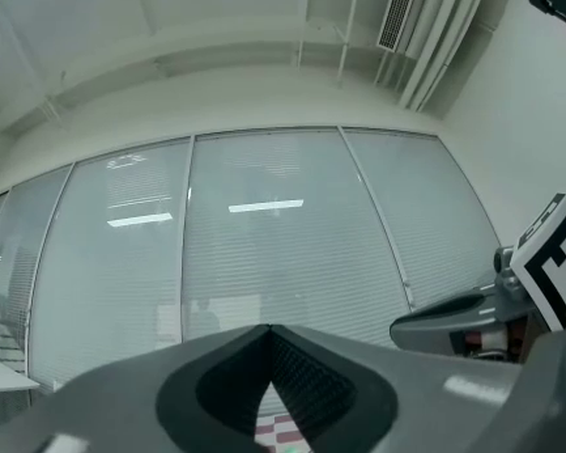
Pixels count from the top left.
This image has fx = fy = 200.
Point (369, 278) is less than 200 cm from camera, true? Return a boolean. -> True
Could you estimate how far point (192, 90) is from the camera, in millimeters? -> 1480 mm.
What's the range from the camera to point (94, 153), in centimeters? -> 107.8 cm.
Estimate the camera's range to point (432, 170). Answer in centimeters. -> 125.8 cm.
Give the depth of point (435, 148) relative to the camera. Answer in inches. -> 55.0 in.
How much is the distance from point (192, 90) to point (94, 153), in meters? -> 1.005 m.
